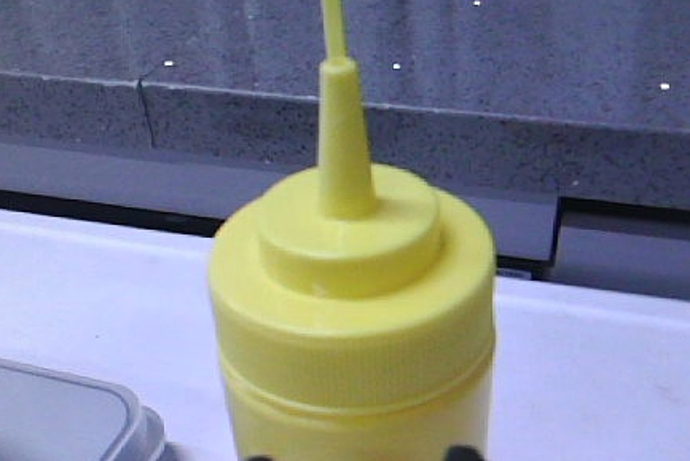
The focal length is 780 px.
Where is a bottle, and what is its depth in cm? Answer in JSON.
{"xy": [351, 278], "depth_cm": 14.7}
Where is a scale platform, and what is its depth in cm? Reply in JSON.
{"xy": [42, 453], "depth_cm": 29.2}
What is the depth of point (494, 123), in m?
0.372
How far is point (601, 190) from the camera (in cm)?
37.5
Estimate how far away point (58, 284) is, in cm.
44.1
